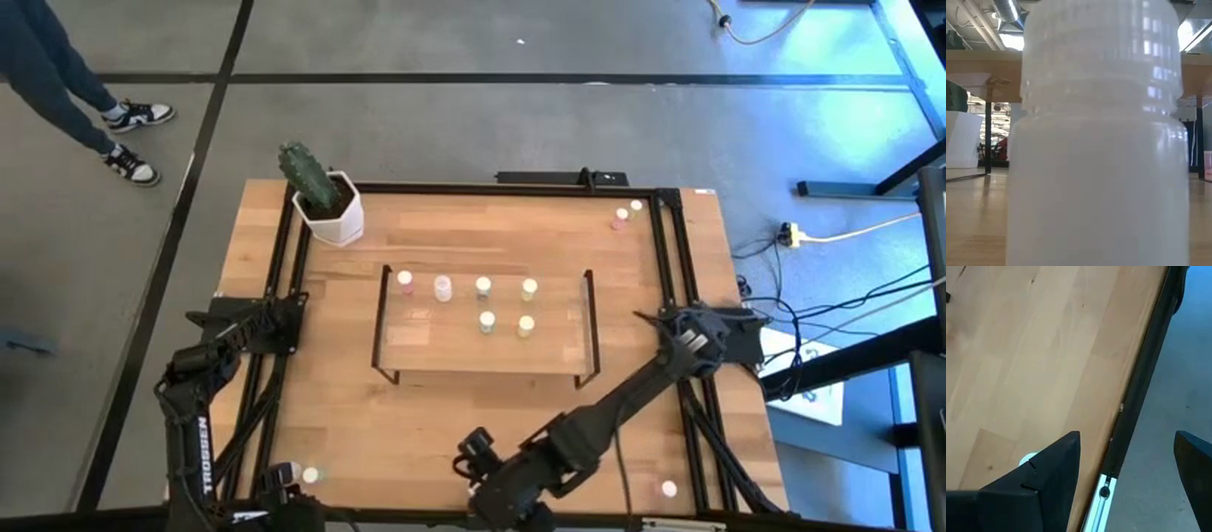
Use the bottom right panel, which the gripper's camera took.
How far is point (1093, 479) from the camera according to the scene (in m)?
0.273

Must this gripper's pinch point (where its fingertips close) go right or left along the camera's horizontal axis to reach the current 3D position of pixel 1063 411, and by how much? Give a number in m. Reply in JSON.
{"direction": "left", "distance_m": 0.039}

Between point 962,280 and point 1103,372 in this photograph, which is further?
point 962,280

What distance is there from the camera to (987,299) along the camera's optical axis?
0.305 metres

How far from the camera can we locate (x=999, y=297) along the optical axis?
0.995ft

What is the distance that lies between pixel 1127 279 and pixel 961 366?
22.5cm

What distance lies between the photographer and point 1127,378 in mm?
278

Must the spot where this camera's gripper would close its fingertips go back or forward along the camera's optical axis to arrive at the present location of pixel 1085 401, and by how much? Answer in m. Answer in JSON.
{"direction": "forward", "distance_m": 0.173}

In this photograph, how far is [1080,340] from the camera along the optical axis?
286 millimetres

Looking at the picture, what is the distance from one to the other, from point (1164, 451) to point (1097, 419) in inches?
33.18

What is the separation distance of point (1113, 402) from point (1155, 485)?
865 millimetres

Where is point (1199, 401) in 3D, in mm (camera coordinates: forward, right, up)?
(1019, 539, -11)

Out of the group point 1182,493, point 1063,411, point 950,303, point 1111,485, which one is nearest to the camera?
point 1111,485

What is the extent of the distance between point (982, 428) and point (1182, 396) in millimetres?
938

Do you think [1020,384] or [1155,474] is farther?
[1155,474]

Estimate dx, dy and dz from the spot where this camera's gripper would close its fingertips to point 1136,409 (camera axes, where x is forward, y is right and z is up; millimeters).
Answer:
(165, 45, 8)

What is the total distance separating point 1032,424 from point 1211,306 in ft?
3.666

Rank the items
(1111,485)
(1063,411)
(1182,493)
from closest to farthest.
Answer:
(1111,485) < (1063,411) < (1182,493)

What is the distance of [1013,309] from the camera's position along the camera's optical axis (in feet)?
0.983

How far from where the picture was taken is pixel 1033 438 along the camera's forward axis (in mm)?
284

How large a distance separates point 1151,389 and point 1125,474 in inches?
15.47

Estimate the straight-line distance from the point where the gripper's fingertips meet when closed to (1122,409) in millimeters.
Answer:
173

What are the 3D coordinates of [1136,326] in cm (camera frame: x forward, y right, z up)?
(28.0, 7.0, 8.6)

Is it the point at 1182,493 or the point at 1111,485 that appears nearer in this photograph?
the point at 1111,485

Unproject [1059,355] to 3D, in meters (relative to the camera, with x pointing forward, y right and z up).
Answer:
(0.288, -0.022, 0.051)

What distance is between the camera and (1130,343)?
0.279m

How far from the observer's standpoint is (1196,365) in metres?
1.036
